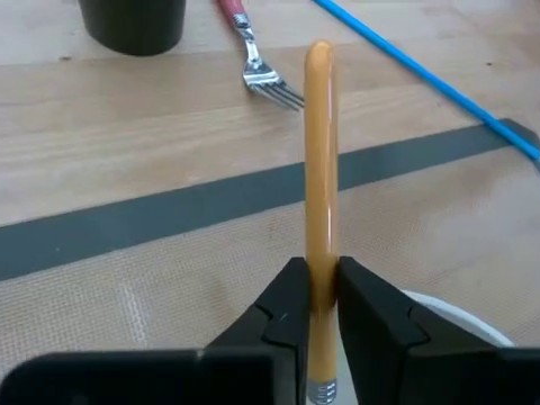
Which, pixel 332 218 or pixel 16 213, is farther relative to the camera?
pixel 16 213

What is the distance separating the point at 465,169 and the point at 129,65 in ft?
0.791

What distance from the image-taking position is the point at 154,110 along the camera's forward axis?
0.219 metres

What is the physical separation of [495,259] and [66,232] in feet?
0.834

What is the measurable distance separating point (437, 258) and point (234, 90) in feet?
0.553

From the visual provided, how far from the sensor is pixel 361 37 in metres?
0.298

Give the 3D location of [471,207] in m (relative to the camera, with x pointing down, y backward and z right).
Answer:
(0.004, -0.248, 0.141)

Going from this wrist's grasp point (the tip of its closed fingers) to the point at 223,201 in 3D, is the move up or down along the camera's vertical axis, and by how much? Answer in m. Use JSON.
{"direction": "up", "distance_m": 0.020}

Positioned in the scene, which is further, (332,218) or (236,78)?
(236,78)

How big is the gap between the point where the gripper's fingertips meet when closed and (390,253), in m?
0.122

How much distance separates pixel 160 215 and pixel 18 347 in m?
0.081

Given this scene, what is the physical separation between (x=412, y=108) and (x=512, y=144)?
93 millimetres

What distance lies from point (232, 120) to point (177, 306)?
11.6 cm

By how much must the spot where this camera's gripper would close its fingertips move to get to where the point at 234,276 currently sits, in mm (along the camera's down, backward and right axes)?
(18, -79, -33)

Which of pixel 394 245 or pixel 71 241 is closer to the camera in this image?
pixel 71 241

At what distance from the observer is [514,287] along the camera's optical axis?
8.97 inches

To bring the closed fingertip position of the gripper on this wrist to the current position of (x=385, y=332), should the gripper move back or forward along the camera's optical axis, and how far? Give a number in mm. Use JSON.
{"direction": "back", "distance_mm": 44}

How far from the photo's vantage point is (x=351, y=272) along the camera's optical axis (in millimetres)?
92

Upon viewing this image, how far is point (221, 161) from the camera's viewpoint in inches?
8.47

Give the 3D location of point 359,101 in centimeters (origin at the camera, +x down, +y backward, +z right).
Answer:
(-7.4, -26.5, 6.6)

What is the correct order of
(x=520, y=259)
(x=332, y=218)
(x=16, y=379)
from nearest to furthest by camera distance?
(x=16, y=379) < (x=332, y=218) < (x=520, y=259)

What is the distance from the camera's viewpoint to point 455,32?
1.110 feet

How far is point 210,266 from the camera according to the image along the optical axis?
187 millimetres

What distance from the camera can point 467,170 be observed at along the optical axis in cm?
26.3

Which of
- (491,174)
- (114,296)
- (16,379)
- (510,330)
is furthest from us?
(491,174)

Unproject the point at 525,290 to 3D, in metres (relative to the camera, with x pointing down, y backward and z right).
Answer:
(0.058, -0.229, 0.167)

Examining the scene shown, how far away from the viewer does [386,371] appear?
0.065 metres
